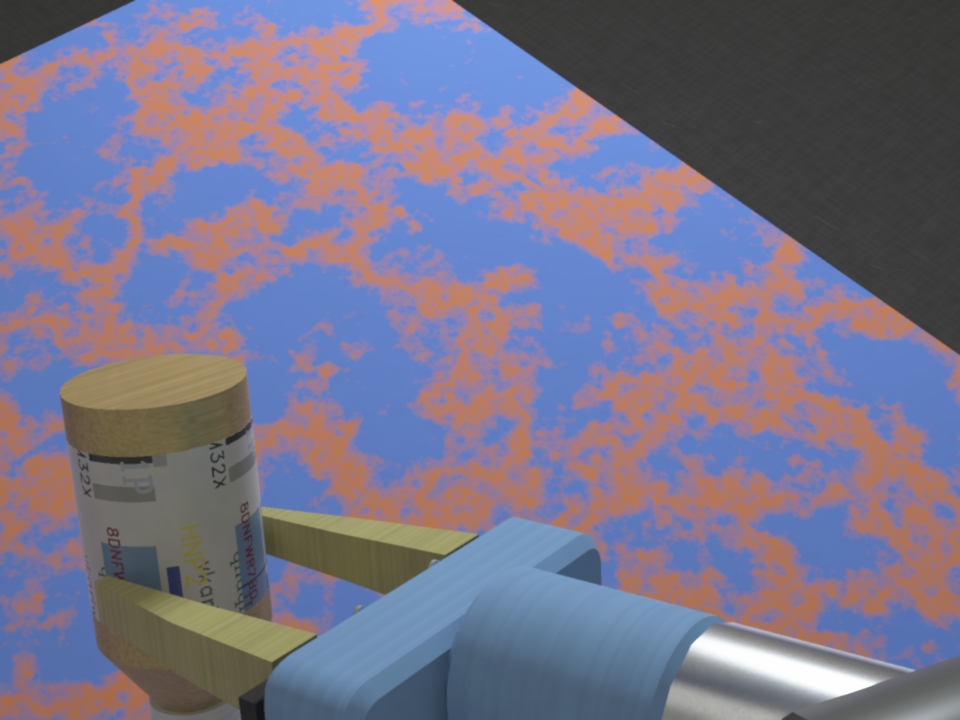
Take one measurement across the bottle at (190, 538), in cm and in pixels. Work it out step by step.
Actual size ≈ 5.6 cm
Opposite edges: (83, 550), (263, 530)
Size in pixels = √((263 - 83)² + (550 - 530)²) = 181 px
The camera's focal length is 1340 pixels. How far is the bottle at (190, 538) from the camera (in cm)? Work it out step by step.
Distance from the camera = focal length · actual size / size in pixels = 1340 · 5.6 / 181 = 41.5 cm
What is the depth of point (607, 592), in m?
0.349
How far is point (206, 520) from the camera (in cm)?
41.5
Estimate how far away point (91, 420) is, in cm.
40.4
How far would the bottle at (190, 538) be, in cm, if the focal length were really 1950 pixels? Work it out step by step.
Distance from the camera = focal length · actual size / size in pixels = 1950 · 5.6 / 181 = 60.3 cm
